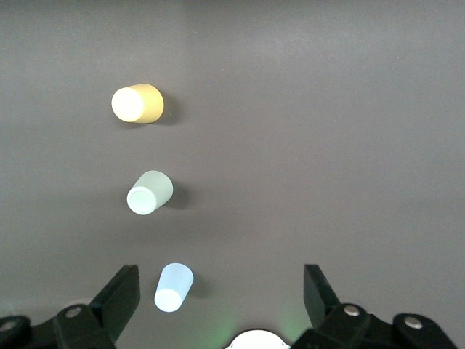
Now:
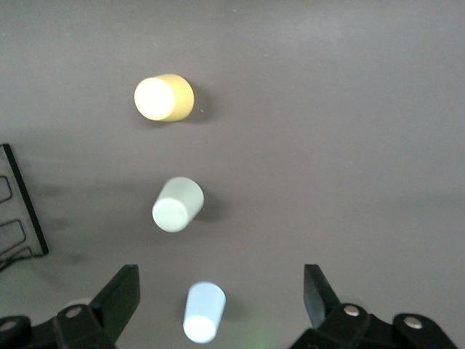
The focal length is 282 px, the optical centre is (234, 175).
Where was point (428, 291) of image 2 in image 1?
[367, 271]
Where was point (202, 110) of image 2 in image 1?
[170, 114]
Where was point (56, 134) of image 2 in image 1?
[47, 132]
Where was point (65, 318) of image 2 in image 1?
on the gripper
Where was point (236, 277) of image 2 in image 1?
[202, 258]
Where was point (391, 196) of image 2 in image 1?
[331, 188]
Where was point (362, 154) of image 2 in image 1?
[305, 152]
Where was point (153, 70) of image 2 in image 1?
[130, 80]
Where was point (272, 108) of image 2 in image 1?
[229, 113]
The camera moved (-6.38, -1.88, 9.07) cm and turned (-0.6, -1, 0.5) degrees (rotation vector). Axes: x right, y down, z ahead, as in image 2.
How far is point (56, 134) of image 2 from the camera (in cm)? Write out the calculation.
Match in image 1: (47, 132)
Lens distortion: small
Corrected for the turn = (47, 132) rotated by (0.6, 1, -0.5) degrees = (53, 131)
Disparity in x = 53 - 56 = -3 px, too small to triangulate
Estimated depth ≈ 49.0 cm
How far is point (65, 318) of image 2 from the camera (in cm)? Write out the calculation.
Match in image 1: it moves with the camera, so can't triangulate
Estimated depth ≈ 10.3 cm
